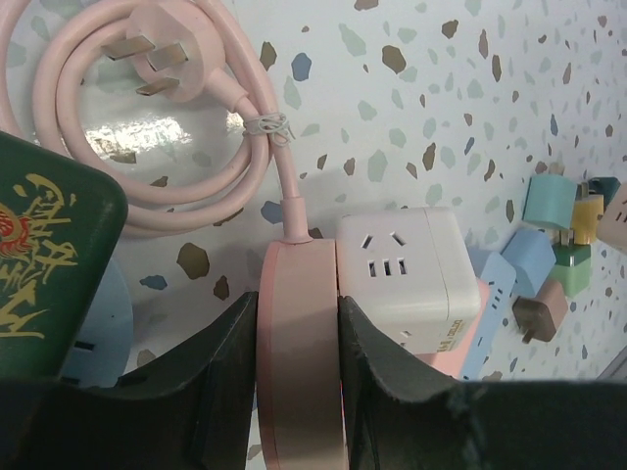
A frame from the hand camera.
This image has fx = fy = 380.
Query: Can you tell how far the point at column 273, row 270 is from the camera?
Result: 14.4 cm
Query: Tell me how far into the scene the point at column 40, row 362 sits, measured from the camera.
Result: 8.2 cm
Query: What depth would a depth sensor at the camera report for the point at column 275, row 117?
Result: 15.8 cm
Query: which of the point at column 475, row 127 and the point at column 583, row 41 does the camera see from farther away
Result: the point at column 583, row 41
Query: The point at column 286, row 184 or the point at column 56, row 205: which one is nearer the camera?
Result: the point at column 56, row 205
